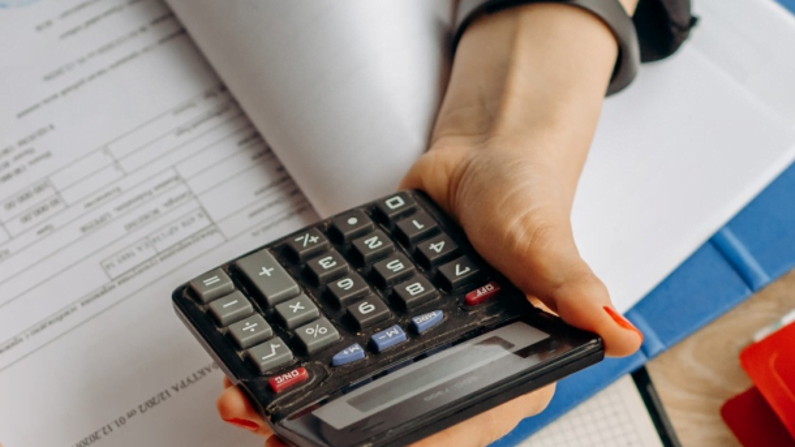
Looking at this photo, is point (790, 189) or the calculator at pixel (374, 330) farther from where the picture was taken?
[A] point (790, 189) [B] the calculator at pixel (374, 330)
A

What's the z-distance of point (570, 50) from the camera?
[A] 1.338 m [B] 5.878 m [C] 2.804 m [D] 0.638 m
D

How far are point (570, 50) and the calculator at pixel (374, 330) from each other?
[A] 0.088 m [B] 0.053 m [C] 0.145 m [D] 0.241 m
C

depth from camera for point (640, 256)
[A] 0.293 m [B] 0.625 m [C] 1.331 m [D] 0.138 m
B

depth from camera for point (60, 387)
[A] 0.889 m [B] 0.594 m
B

